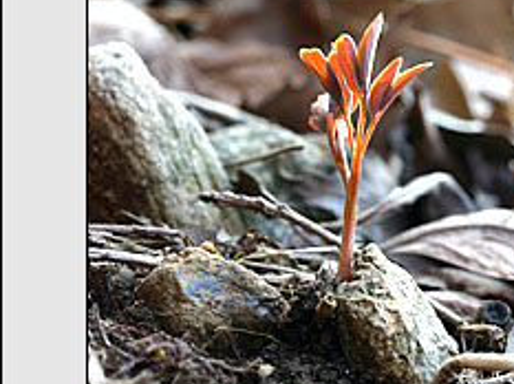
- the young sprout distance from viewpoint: 357mm
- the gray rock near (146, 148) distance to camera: 373mm
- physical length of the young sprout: 46mm
